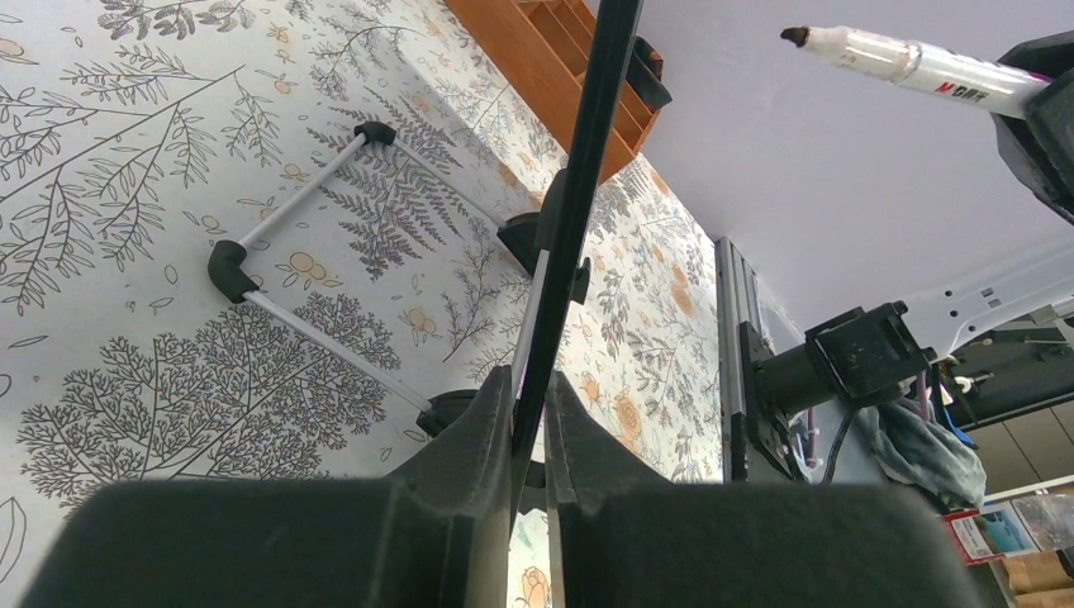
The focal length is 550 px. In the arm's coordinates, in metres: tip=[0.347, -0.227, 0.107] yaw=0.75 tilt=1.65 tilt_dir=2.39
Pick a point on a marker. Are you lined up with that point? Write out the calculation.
Marker: pixel (989, 85)
Going straight down, the gripper lands at: (343, 504)
Error right in the image ~ 0.044 m
Error up in the image ~ 0.046 m
Image right, in the arm's axes = (cos(yaw), sin(yaw)) = (cos(0.75), sin(0.75)) = (0.732, 0.682)
Image up, in the arm's axes = (-sin(yaw), cos(yaw)) = (-0.682, 0.732)
Move = error right * image right + error up * image up = 0.044 * (0.732, 0.682) + 0.046 * (-0.682, 0.732) = (0.001, 0.064) m
New position = tip + move = (0.347, -0.227) + (0.001, 0.064) = (0.348, -0.163) m
Length of the move = sqrt(0.001**2 + 0.064**2) = 0.064 m
Lined up (within 0.02 m)? 0.064 >= 0.02, so no
